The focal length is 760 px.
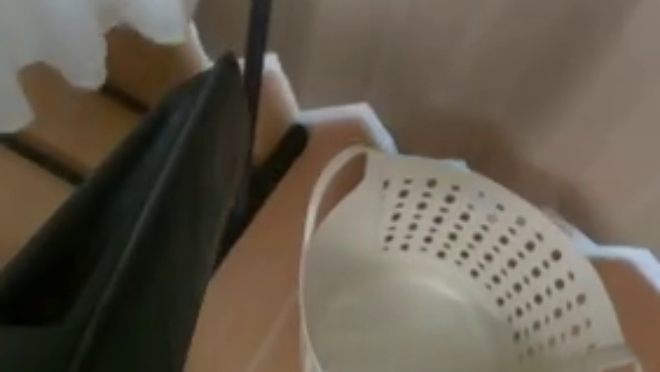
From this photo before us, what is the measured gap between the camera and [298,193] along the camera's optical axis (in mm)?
1264

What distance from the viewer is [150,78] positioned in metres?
1.31

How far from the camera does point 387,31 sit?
3.661 ft

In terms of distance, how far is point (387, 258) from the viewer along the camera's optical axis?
3.909ft

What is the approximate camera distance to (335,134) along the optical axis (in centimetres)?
132.9

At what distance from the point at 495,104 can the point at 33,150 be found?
0.70m

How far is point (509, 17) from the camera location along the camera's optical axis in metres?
0.98

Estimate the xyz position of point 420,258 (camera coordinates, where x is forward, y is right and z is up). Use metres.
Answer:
(1.183, 0.144, -0.113)

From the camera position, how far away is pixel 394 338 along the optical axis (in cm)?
116.1

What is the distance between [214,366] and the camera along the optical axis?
113.1 cm

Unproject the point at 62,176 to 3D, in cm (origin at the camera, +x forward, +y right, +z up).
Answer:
(121.3, -39.3, 1.7)

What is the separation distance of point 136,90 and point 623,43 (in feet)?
2.64

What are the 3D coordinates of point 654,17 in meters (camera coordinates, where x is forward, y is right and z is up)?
(0.858, 0.396, 0.205)

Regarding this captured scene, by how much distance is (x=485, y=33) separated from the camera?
1.03 m
